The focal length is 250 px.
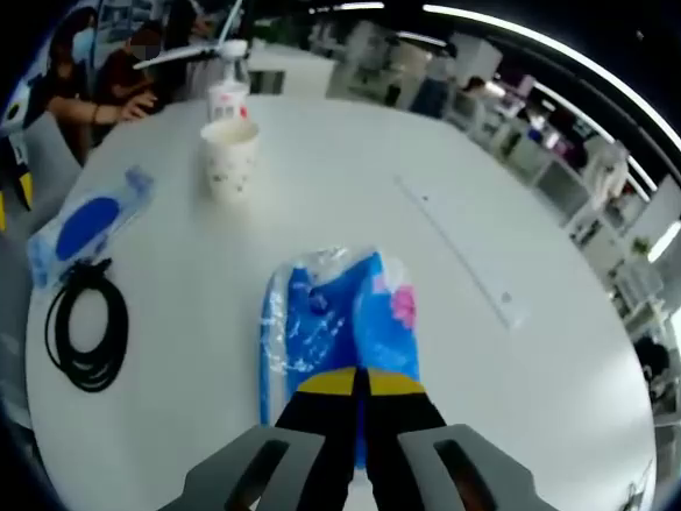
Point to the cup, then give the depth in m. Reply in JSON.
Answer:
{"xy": [229, 156], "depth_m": 0.213}

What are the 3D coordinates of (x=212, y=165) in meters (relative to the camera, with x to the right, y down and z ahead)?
(-0.136, -0.094, 0.223)

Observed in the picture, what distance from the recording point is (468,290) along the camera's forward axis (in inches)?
10.51

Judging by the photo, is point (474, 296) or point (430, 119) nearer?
point (474, 296)

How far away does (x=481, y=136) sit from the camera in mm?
2405

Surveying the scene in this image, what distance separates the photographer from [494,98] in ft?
7.326

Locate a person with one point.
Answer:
[112,80]

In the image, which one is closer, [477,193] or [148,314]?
[148,314]

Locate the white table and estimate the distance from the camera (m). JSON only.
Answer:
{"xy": [531, 366], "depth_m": 0.212}

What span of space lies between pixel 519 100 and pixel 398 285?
3.499 m

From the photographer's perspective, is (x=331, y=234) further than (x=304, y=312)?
Yes

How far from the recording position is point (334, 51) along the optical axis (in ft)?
11.711

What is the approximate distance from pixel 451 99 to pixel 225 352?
10.261 feet

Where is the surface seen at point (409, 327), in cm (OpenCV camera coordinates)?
(3.9, 4.1, 13.3)

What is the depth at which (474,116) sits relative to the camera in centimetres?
212.3

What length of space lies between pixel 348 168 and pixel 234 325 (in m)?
0.293

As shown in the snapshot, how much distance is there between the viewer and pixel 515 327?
24.6cm

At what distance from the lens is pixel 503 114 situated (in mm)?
2299

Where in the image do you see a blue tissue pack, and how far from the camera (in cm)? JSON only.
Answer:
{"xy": [339, 319], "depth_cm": 13.3}

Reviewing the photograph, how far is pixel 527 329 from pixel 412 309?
0.240 m

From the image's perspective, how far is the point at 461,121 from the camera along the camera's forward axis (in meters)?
2.272
